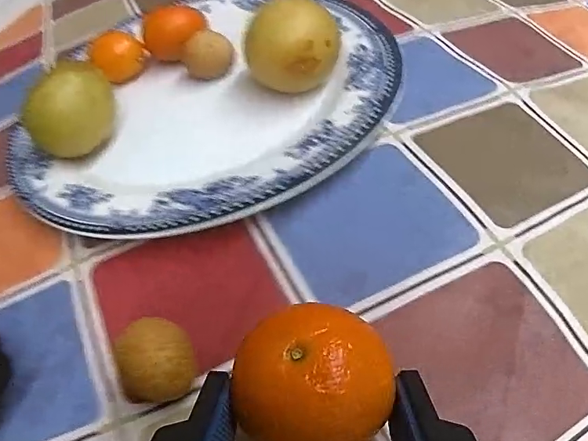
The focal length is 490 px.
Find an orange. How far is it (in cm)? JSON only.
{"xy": [313, 381], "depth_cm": 9.9}
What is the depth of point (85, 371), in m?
0.158
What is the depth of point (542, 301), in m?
0.160
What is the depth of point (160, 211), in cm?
18.3
